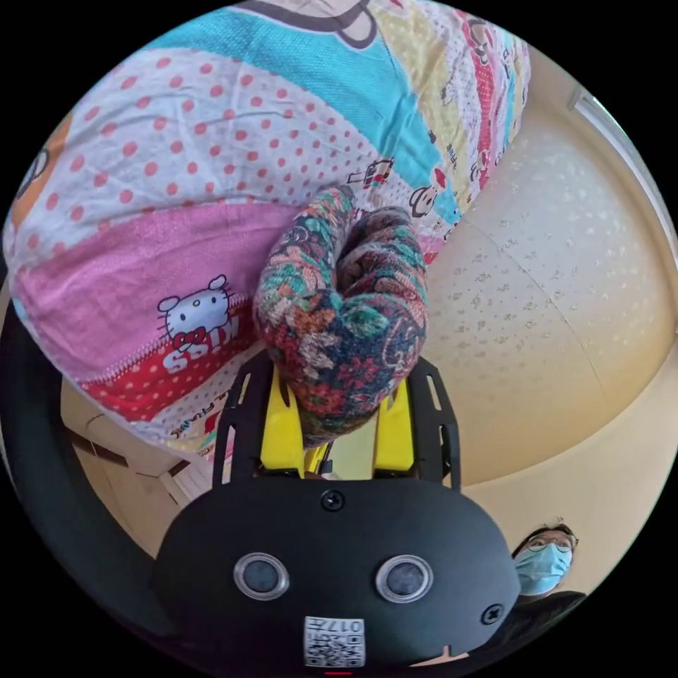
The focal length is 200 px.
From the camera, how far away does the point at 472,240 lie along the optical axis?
3.254 ft

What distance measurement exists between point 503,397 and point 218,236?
74.49 inches

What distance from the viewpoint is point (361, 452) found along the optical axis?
5.857 ft

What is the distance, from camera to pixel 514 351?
1.121m

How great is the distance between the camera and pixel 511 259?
0.906 meters

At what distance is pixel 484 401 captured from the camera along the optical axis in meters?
1.401

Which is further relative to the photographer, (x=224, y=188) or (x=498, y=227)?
(x=498, y=227)

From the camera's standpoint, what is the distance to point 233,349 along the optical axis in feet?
0.770

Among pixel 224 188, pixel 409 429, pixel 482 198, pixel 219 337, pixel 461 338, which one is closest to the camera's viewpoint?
pixel 409 429

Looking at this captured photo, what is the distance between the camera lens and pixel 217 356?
217 mm

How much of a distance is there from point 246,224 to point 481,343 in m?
1.547

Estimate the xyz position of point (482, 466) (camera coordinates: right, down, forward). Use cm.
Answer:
(154.9, 133.3, 166.4)

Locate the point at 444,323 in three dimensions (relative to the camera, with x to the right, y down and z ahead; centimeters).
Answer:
(73.3, -17.1, 133.2)

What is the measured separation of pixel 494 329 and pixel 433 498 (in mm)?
1521

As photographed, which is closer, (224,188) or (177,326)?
(224,188)

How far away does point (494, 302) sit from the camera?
1087 millimetres

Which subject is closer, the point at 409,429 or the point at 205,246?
the point at 409,429

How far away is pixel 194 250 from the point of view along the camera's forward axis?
0.124 meters

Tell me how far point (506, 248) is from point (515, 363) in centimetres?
81.2

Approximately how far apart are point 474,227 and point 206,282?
4.604 feet

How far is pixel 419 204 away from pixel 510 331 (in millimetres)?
1209

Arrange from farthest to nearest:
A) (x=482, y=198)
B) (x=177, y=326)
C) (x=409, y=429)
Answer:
(x=482, y=198)
(x=177, y=326)
(x=409, y=429)

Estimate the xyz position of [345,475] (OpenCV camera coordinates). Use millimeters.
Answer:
(16, 1151, 1573)
